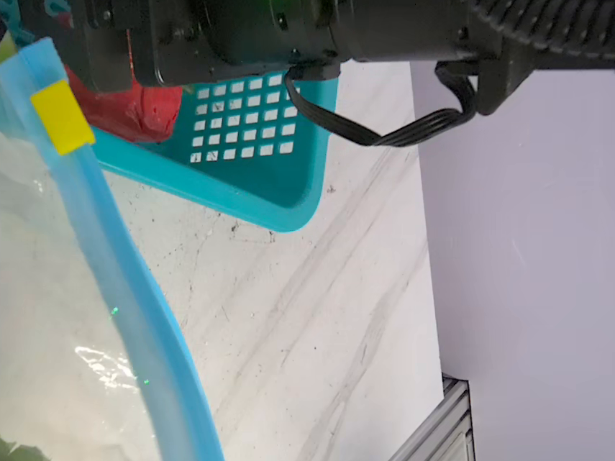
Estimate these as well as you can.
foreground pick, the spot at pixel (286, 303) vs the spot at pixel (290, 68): The spot at pixel (290, 68)
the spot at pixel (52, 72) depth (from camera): 3.8 inches
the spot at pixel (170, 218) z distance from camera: 13.2 inches
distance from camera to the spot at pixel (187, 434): 3.2 inches
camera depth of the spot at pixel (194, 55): 7.4 inches
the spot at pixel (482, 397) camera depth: 29.5 inches
